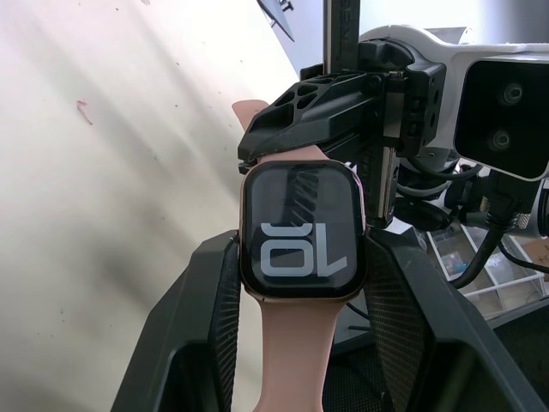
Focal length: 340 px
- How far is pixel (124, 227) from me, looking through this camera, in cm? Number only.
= 13.7
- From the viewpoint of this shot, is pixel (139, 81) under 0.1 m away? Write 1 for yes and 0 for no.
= 0
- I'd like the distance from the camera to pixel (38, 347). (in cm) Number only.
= 9.6
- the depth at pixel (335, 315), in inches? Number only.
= 3.6
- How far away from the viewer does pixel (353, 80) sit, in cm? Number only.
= 12.8
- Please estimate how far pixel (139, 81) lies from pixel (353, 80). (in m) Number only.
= 0.115
